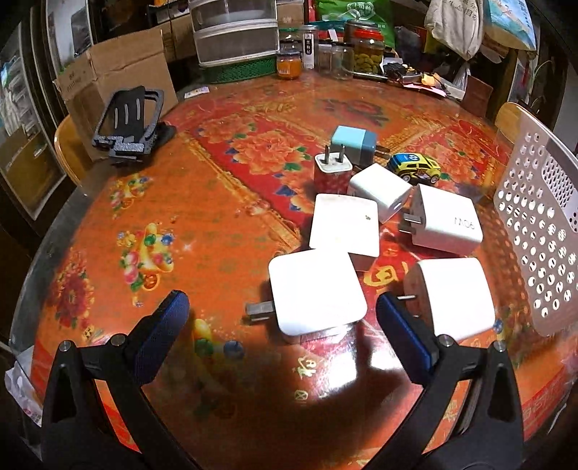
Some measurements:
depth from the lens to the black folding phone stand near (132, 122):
23.7 centimeters.
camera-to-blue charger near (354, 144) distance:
19.9 centimeters.
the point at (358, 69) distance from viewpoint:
47.7 centimeters.
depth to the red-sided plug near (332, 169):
17.0 centimeters.
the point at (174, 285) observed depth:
15.1 centimeters.
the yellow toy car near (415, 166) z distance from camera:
18.7 centimeters.
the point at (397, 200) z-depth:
15.6 centimeters.
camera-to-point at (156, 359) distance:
7.0 centimeters.
